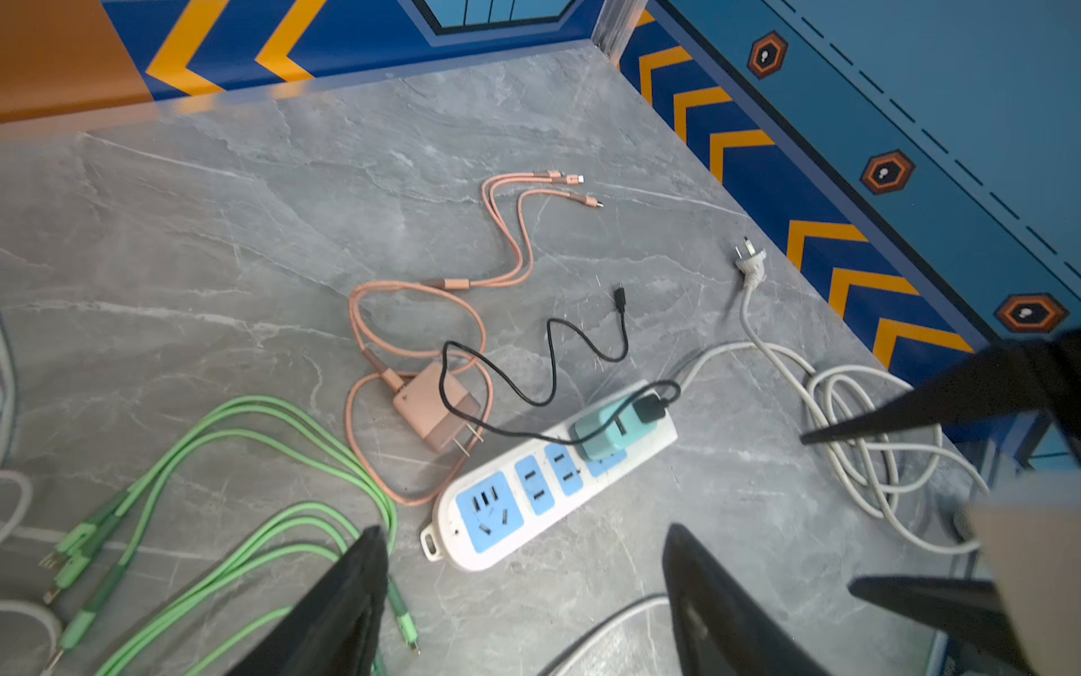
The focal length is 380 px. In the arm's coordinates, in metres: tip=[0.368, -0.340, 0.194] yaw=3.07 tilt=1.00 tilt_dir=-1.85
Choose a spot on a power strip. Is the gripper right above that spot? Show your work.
Power strip: at (501, 503)
Where the gripper would land: (448, 549)
Offset right in the image ≈ 0.029 m
Offset up in the image ≈ 0.024 m
Image right, in the arm's axes = (cos(yaw), sin(yaw)) = (cos(3.07), sin(3.07)) = (-0.997, 0.072)
Image up, in the arm's axes = (-sin(yaw), cos(yaw)) = (-0.072, -0.997)
Move = offset right · image right + offset up · image up = 0.029 · (-0.997, 0.072) + 0.024 · (-0.072, -0.997) = (-0.031, -0.022) m
New position = tip + move = (0.368, -0.340) + (-0.031, -0.022) = (0.337, -0.362) m
Length of the move = √((-0.031)² + (-0.022)²) = 0.038 m
Lined up (within 0.02 m)? 0.038 ≥ 0.02, so no
